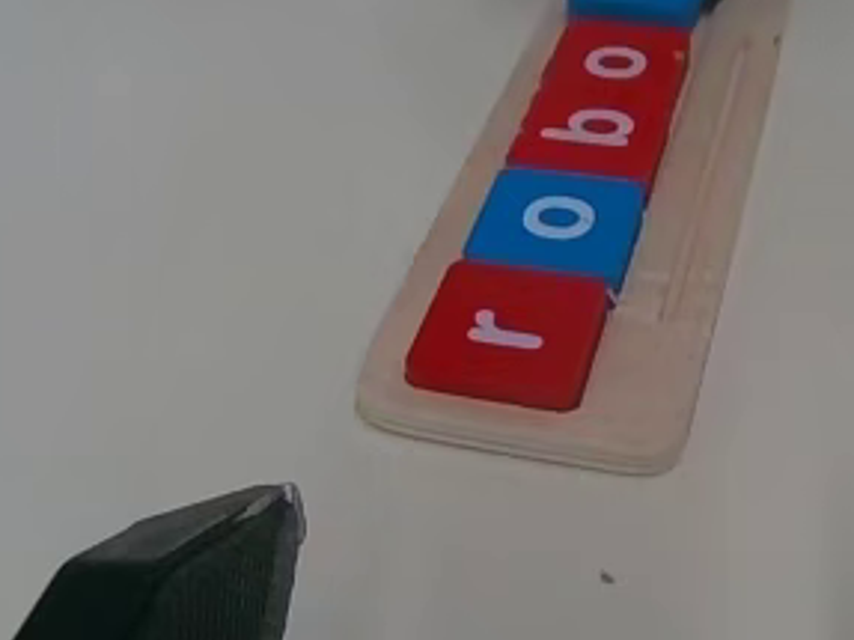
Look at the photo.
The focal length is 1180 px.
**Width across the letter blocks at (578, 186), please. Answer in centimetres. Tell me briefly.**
About 3.4 cm, judging by the image.

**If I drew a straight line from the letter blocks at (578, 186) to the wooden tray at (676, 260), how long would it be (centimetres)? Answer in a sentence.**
That's roughly 2.9 cm.

